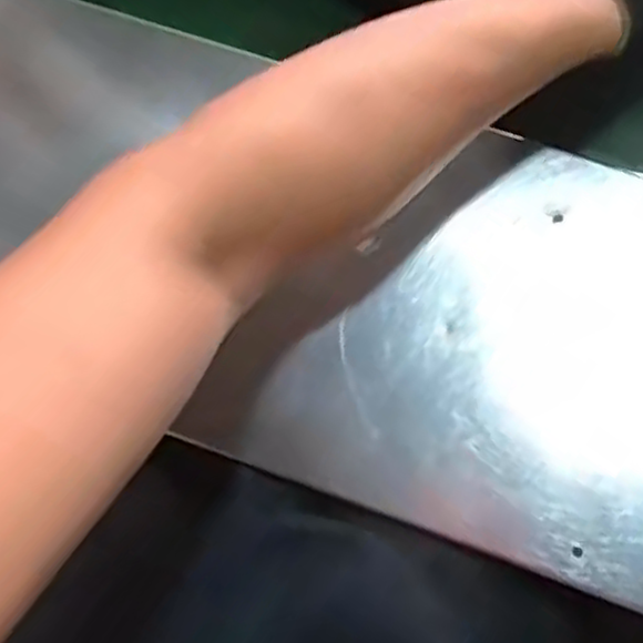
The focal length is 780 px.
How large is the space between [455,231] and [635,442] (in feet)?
0.493

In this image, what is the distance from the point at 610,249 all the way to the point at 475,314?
0.086 metres

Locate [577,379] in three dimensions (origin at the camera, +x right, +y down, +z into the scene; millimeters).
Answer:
(139, 32, 413)

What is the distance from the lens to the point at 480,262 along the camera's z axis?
16.83 inches

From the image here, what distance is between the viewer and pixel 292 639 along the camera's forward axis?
18.51 inches

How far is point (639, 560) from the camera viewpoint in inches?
15.31

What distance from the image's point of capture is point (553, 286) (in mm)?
422

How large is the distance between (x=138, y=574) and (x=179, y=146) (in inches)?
10.30

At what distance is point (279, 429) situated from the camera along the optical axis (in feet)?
1.415

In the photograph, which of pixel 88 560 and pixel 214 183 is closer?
pixel 214 183

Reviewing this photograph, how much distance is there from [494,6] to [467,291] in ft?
0.524

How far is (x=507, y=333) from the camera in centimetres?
42.3

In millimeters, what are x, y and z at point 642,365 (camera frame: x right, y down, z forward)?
(174, 25, 406)

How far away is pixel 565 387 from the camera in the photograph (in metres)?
0.413

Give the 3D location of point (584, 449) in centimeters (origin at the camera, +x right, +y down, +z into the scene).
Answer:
(13.9, 6.8, 40.4)

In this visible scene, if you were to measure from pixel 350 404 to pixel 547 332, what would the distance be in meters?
0.113

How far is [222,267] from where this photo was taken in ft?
0.960

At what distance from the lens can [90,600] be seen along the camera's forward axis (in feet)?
1.503

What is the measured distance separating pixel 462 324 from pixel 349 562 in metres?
0.152
